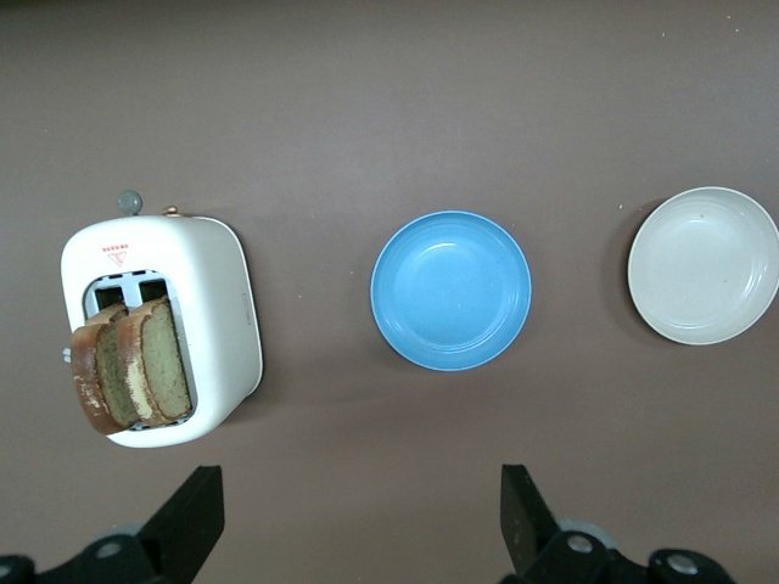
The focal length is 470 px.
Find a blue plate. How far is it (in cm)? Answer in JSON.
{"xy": [450, 285], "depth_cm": 59.8}
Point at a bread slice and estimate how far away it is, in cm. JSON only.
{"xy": [99, 377], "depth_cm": 38.7}
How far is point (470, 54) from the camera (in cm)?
57.2
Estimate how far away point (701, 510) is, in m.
0.648
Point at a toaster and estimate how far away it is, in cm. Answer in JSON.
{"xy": [134, 258], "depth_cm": 43.1}
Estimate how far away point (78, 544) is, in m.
0.634
